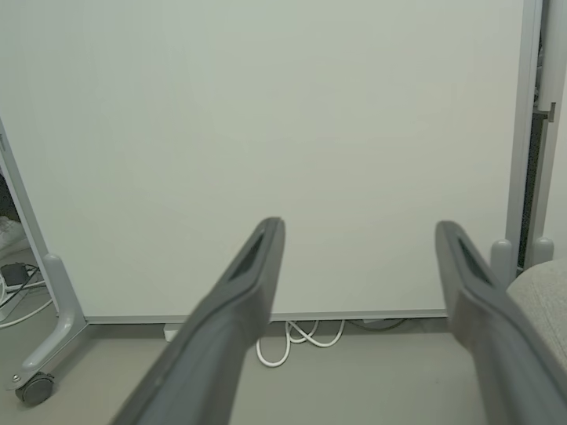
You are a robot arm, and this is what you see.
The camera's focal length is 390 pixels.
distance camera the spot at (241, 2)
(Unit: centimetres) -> 64.3 centimetres
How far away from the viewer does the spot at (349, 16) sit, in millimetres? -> 609 millimetres
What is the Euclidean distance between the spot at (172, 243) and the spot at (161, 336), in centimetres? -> 28.8 centimetres
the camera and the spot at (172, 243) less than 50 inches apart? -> Yes
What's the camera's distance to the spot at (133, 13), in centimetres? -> 69.4 centimetres
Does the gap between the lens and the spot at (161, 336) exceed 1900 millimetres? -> No
